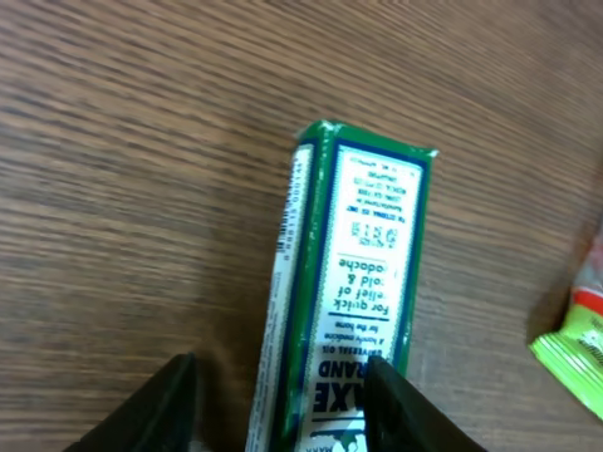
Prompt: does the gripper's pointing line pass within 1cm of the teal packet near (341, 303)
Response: no

